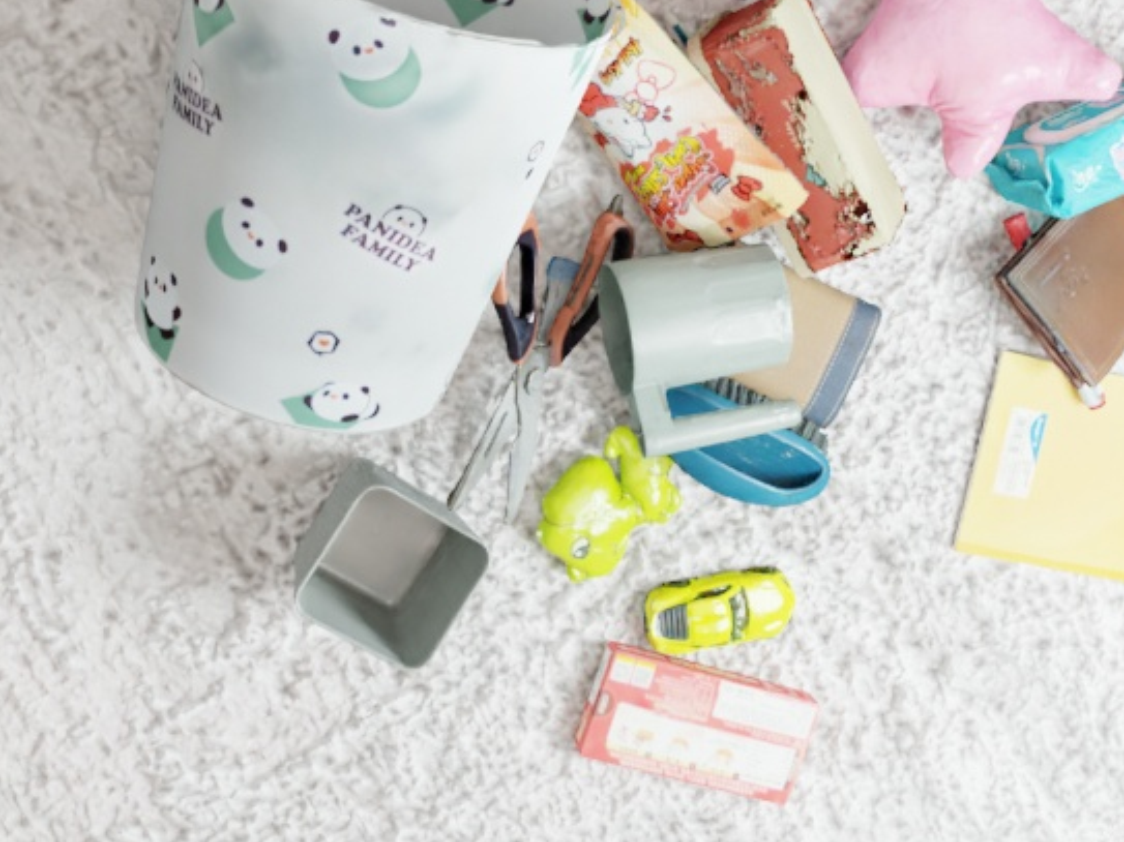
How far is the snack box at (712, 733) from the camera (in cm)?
126.7
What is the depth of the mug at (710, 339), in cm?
116.2
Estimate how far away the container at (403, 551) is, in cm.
114.9
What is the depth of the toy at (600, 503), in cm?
122.5
